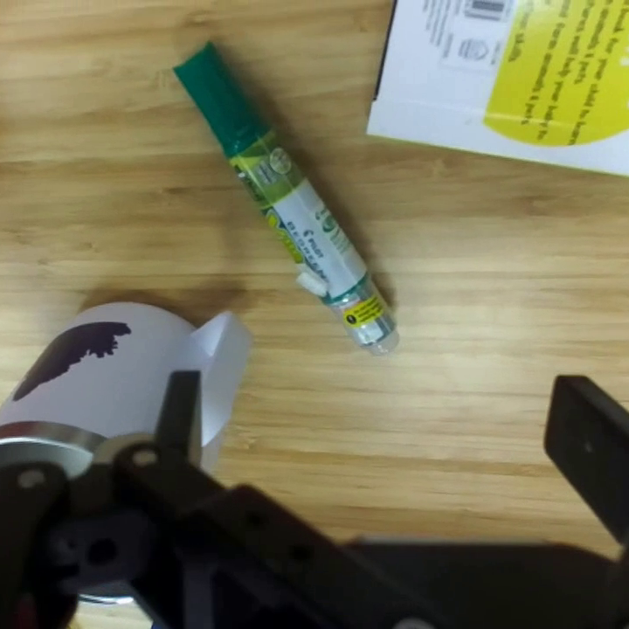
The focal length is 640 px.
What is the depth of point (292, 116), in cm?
23.8
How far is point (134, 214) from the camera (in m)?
0.272
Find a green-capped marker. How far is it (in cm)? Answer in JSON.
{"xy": [294, 205], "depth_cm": 23.4}
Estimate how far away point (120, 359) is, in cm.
24.8
